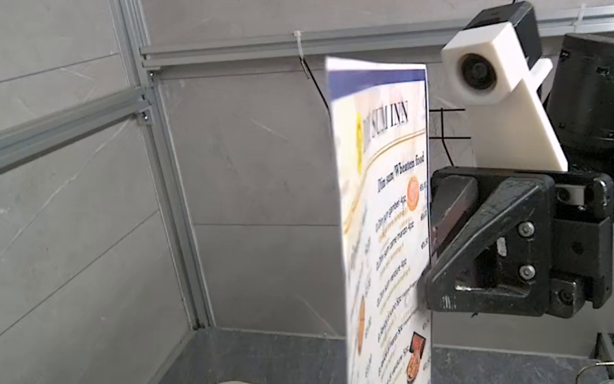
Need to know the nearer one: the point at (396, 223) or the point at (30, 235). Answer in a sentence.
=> Between the point at (396, 223) and the point at (30, 235), the one more in the foreground is the point at (396, 223).
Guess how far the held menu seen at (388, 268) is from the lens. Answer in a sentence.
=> From the look of it, the held menu seen at (388, 268) is 16.7 centimetres from the camera.
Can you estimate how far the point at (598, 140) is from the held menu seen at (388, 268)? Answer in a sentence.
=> The distance from the held menu seen at (388, 268) to the point at (598, 140) is 18.4 centimetres.
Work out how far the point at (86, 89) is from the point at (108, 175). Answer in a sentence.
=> The distance from the point at (86, 89) to the point at (108, 175) is 12.2 centimetres.
